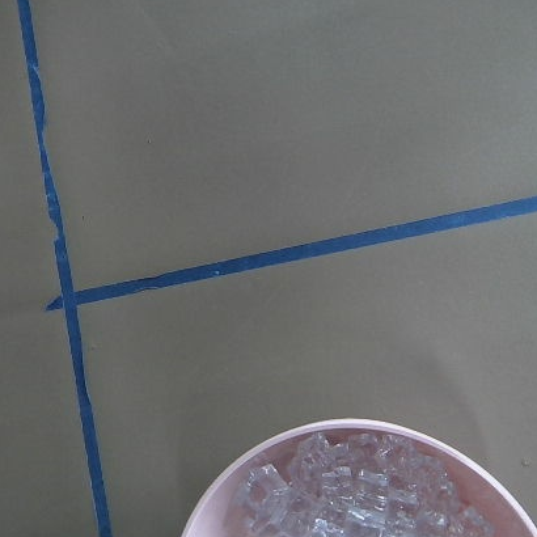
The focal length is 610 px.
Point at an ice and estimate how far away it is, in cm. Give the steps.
Pixel: (360, 487)
Endpoints: (240, 486), (455, 486)
Span in the image = 455 - 240 = 215 px
Real span ≈ 13.0 cm
Distance = focal length · real span / span in the image = 610 · 13.0 / 215 = 36.9 cm
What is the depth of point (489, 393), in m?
0.40
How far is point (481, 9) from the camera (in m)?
0.41
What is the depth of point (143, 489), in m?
0.43
